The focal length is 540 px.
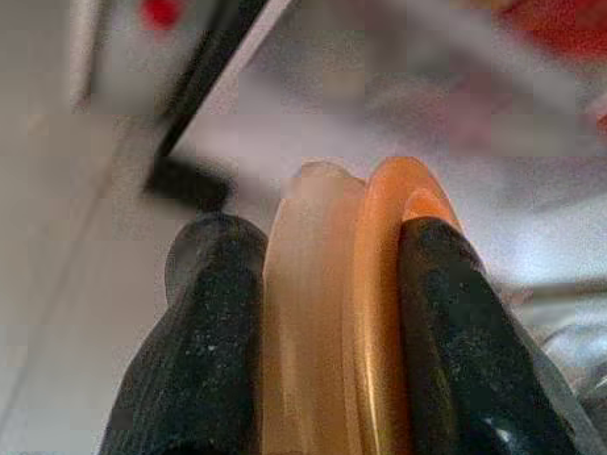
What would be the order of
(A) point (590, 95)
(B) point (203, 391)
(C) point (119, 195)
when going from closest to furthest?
(B) point (203, 391) → (A) point (590, 95) → (C) point (119, 195)

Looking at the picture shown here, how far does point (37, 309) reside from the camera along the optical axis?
66.0 cm

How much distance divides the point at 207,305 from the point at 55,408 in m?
0.680

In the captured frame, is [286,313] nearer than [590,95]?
Yes

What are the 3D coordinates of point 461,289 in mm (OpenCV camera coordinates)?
(20, 8, 70)

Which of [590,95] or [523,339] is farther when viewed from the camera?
[590,95]

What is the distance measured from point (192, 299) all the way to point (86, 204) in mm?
709

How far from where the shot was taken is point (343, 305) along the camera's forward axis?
0.250 feet

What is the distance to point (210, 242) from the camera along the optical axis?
0.269 feet

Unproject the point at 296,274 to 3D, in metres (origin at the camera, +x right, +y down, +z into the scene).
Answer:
(-0.001, 0.007, 0.081)

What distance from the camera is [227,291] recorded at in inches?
2.79

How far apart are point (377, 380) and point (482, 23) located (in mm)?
585

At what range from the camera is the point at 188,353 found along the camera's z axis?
62 millimetres

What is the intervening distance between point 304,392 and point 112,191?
0.721m

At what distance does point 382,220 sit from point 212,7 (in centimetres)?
55.7

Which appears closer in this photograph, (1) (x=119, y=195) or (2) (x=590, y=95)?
(2) (x=590, y=95)

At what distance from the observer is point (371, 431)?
0.066 metres

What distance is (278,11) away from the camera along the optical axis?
440 millimetres

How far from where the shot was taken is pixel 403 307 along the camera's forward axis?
7.7 cm

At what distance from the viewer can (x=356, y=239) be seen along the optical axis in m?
0.085

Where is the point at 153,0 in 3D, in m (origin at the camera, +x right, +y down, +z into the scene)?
(-0.162, -0.245, 0.565)

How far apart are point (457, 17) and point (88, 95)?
1.684 feet

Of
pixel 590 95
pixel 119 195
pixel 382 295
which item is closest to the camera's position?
pixel 382 295
